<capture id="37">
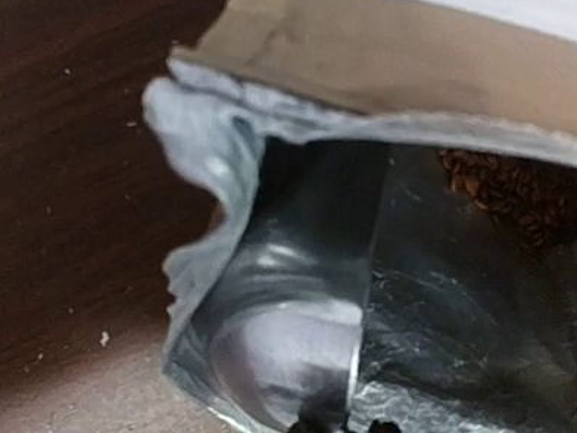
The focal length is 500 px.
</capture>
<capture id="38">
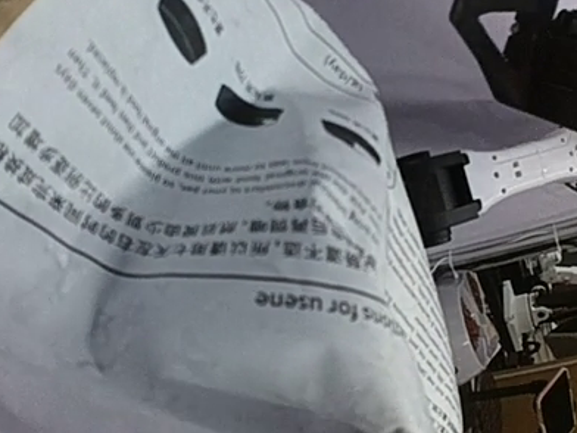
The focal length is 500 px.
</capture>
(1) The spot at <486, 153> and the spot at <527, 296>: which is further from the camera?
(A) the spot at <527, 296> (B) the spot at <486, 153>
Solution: A
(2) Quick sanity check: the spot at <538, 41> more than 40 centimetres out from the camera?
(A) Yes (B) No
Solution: B
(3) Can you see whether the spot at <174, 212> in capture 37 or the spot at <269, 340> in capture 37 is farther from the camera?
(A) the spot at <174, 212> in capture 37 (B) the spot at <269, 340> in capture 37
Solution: A
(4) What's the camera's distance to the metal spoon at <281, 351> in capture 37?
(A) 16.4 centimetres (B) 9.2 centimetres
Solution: B
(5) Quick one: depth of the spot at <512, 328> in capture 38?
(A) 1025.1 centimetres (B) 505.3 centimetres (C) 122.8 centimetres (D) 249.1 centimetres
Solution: C
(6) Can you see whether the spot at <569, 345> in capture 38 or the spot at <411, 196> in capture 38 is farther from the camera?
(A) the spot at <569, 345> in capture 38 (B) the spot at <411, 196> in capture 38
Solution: A
